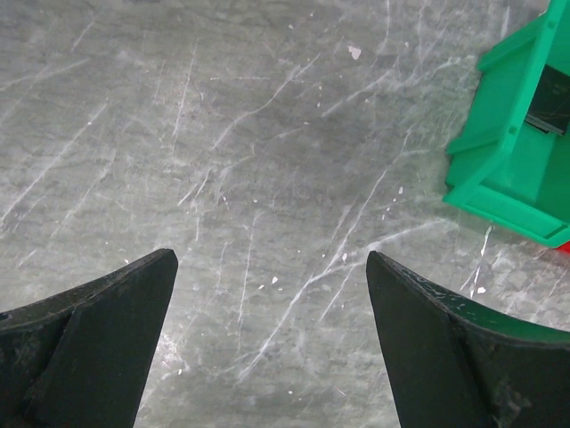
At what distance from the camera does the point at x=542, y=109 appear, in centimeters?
33.7 cm
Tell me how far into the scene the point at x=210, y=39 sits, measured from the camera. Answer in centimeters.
30.3 cm
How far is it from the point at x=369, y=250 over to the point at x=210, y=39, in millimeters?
235 mm
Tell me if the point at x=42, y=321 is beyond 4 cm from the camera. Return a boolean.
true
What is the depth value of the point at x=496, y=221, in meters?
0.313 m
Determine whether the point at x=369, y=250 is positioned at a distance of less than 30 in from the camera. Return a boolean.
true
